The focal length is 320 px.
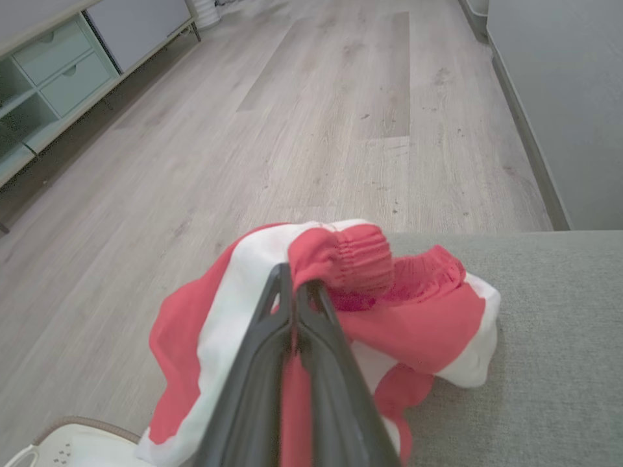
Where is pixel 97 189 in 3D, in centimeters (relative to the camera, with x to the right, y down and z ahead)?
(-87.4, -18.0, 122.8)

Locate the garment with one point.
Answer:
(428,324)

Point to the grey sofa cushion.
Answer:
[590,363]

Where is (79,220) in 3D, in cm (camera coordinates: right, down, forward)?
(-86.3, -5.1, 111.1)

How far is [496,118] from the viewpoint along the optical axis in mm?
999

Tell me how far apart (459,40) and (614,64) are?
108.9 centimetres

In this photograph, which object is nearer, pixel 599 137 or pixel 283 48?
pixel 599 137

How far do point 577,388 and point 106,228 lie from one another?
1.222 m

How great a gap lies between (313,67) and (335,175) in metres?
0.853

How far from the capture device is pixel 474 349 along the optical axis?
7.23 inches

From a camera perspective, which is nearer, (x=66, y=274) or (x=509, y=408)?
(x=509, y=408)

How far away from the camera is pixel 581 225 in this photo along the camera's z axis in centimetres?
52.6

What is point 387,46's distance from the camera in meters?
1.530

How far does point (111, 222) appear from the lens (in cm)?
105.7

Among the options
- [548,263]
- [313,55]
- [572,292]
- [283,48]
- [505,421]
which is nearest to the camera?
[505,421]

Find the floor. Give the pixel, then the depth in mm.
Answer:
(298, 130), 1194 mm

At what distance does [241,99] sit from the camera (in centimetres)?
148.2

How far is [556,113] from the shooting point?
0.630 metres

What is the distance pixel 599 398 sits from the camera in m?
0.179

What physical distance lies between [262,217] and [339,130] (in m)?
0.452
